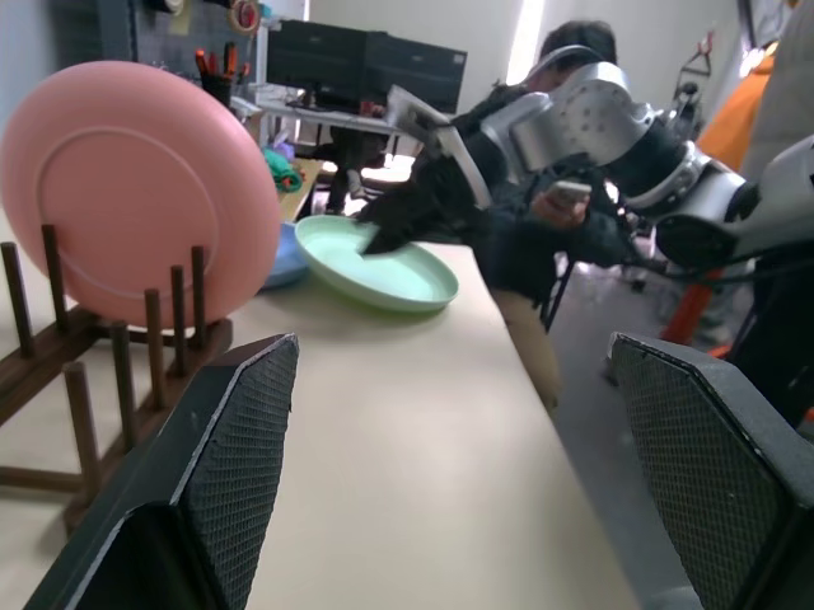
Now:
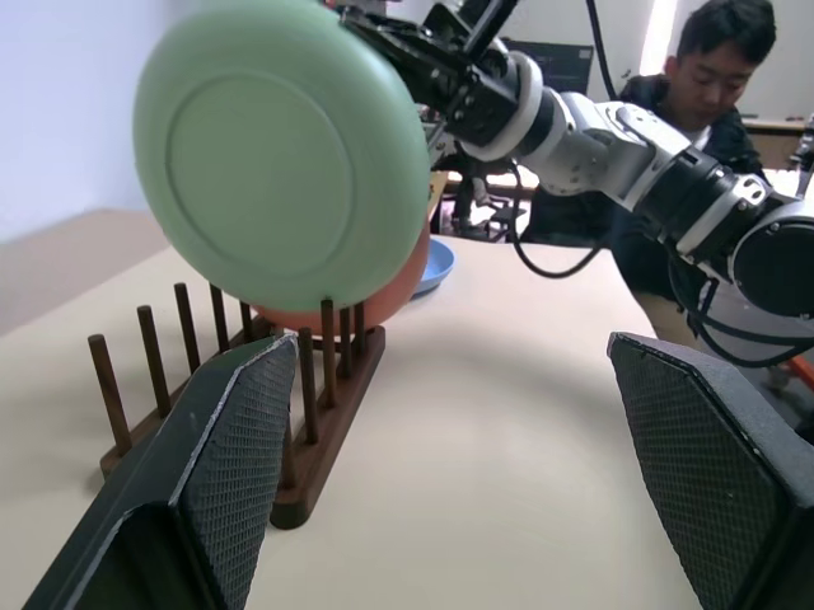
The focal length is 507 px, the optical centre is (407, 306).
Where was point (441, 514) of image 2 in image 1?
[281, 523]
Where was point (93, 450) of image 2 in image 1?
out of view
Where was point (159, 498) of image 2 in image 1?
on the gripper
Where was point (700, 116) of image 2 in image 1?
hidden
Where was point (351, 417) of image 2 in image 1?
hidden
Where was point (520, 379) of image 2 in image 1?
[376, 375]
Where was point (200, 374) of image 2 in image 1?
on the gripper
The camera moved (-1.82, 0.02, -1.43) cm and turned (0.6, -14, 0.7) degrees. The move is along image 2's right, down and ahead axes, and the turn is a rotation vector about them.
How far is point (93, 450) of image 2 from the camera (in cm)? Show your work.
Same point in image 1: out of view, so can't triangulate
Depth by eye ≈ 31.4 cm
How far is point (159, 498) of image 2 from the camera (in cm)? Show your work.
Same point in image 1: it moves with the camera, so can't triangulate
Depth by eye ≈ 5.6 cm
